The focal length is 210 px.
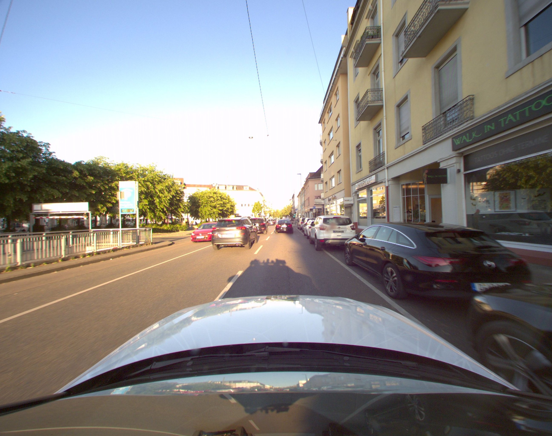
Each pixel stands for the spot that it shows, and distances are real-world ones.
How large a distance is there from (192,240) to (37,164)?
11981mm

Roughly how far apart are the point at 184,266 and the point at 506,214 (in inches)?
448

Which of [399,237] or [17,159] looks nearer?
[399,237]

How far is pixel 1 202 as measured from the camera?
1291cm

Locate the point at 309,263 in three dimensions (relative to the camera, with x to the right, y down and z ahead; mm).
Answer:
(977, 1534, 6924)

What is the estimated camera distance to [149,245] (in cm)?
1313

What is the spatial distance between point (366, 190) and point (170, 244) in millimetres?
15051

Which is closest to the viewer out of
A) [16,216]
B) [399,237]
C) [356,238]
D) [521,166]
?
[399,237]

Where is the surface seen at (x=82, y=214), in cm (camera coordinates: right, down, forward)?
(-1620, -20, 1694)

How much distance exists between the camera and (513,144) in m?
6.04

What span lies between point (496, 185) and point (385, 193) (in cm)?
494

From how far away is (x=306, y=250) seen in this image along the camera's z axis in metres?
9.82

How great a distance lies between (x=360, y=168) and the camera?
17.1 meters

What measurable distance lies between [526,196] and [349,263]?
663 cm

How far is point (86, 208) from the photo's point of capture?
1375cm

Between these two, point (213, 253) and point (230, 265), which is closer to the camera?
point (230, 265)

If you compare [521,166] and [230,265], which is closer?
[230,265]

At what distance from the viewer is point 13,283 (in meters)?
5.64

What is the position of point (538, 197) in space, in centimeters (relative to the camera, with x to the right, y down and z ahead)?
(881, -66, 704)

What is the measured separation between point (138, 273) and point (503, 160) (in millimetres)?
11590

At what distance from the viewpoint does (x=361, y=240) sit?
5.54m

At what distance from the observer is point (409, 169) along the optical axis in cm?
1058

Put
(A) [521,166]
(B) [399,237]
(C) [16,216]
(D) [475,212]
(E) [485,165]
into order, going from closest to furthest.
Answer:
(B) [399,237], (E) [485,165], (D) [475,212], (A) [521,166], (C) [16,216]
